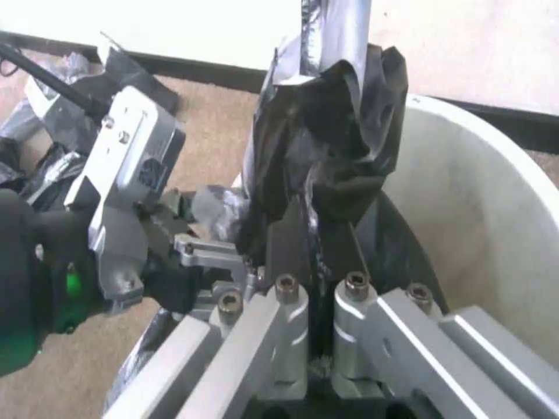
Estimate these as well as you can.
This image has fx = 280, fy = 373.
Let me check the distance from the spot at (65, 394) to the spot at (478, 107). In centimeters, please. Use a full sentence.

Going straight from the spot at (65, 394) to the spot at (478, 107) covers 83.2 centimeters.

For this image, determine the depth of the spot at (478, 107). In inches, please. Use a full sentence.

From where the picture was taken, the spot at (478, 107) is about 19.0 inches away.

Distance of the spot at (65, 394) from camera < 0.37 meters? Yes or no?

no

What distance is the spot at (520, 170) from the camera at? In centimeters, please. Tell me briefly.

The spot at (520, 170) is at a depth of 19.8 centimeters.

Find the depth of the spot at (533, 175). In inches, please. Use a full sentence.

In camera coordinates, the spot at (533, 175) has a depth of 7.6 inches.

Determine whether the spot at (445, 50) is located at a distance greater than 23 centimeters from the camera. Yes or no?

yes

